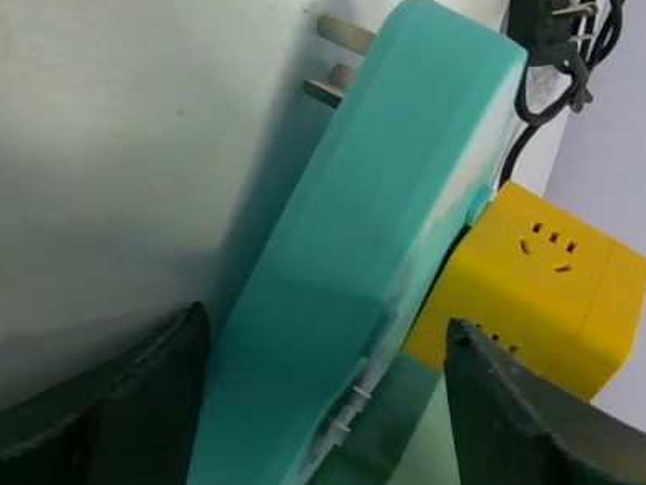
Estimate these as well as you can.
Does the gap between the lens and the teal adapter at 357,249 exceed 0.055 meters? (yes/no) yes
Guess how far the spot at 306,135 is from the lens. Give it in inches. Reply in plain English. The spot at 306,135 appears at a camera distance of 6.8 inches.
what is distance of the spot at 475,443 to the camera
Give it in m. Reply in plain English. From where the picture was taken, the spot at 475,443 is about 0.114 meters away.
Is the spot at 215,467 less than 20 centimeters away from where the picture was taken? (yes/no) yes
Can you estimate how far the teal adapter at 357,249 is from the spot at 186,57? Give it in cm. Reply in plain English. Taking depth into account, the spot at 186,57 and the teal adapter at 357,249 are 5.1 centimeters apart.
